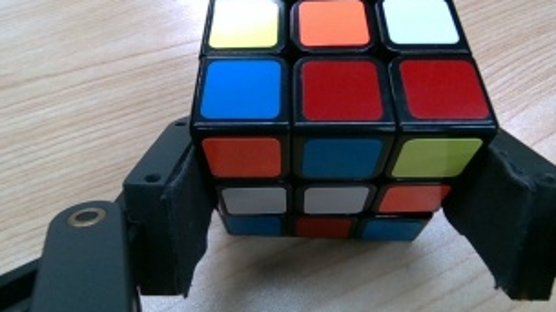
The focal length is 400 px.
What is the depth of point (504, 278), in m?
0.07
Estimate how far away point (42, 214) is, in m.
0.12
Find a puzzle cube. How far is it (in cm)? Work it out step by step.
Location: (345, 123)
Opposite edges: (195, 95), (485, 95)
Apparent size = 485 - 195 = 290 px
Physical size ≈ 5.1 cm
Distance = focal length * physical size / apparent size = 400 * 5.1 / 290 = 7.0 cm
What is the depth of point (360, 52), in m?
0.07
